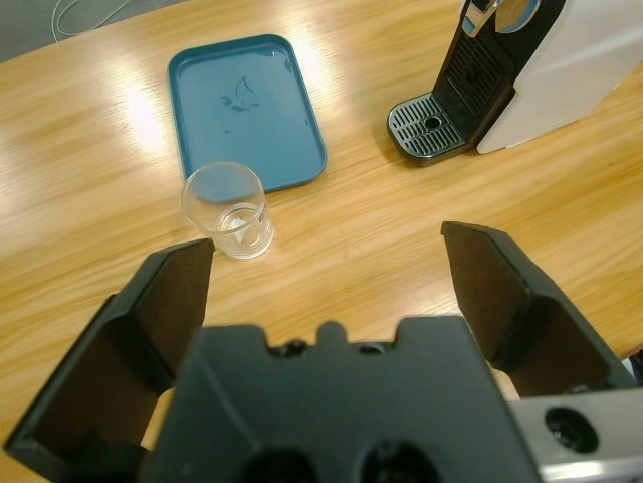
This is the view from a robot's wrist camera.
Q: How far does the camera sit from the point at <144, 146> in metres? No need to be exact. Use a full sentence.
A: The picture puts the point at <144, 146> at a depth of 0.37 m.
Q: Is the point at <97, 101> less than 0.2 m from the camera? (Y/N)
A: N
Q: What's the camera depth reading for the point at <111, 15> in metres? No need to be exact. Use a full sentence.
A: In this image, the depth of the point at <111, 15> is roughly 1.47 m.
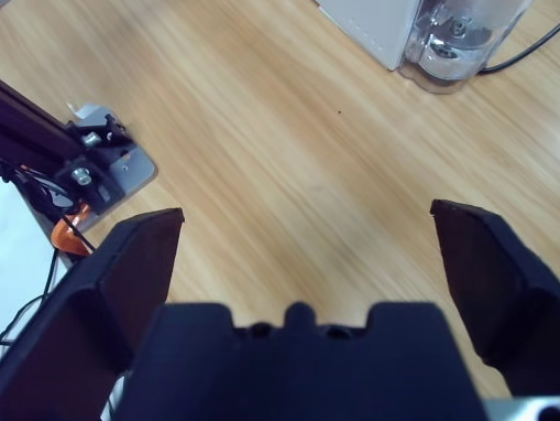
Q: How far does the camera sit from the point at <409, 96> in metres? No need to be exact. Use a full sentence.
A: The picture puts the point at <409, 96> at a depth of 0.36 m.
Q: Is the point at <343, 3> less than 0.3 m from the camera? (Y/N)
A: N
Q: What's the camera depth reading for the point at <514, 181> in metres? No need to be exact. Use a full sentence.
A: In this image, the depth of the point at <514, 181> is roughly 0.32 m.
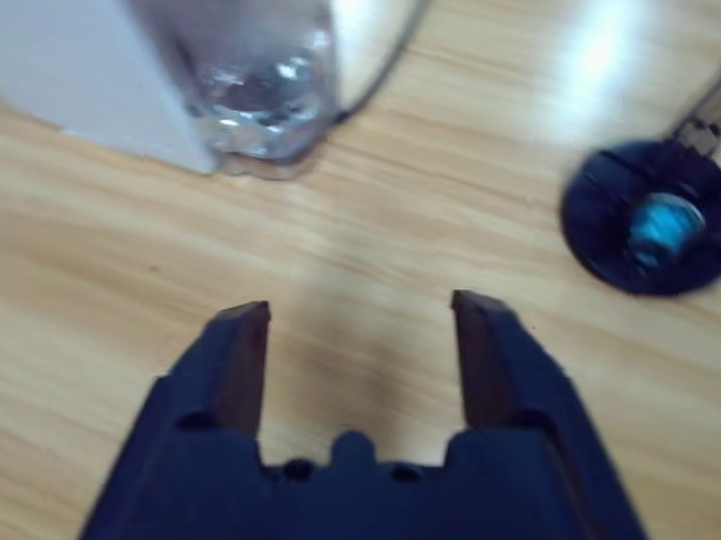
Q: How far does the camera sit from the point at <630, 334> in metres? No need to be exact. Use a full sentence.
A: The picture puts the point at <630, 334> at a depth of 0.27 m.
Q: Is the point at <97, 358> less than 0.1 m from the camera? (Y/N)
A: N
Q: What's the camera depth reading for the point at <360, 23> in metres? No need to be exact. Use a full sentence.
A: In this image, the depth of the point at <360, 23> is roughly 0.37 m.
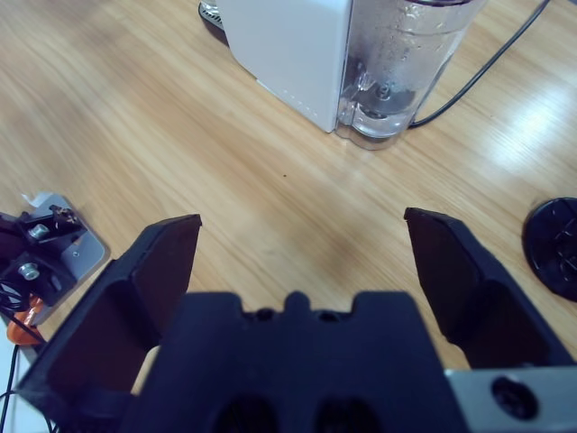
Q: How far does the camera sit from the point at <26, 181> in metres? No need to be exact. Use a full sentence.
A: The picture puts the point at <26, 181> at a depth of 0.33 m.
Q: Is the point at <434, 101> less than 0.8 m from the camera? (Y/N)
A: Y
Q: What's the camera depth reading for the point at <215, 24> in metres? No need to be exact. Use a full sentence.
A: In this image, the depth of the point at <215, 24> is roughly 0.35 m.
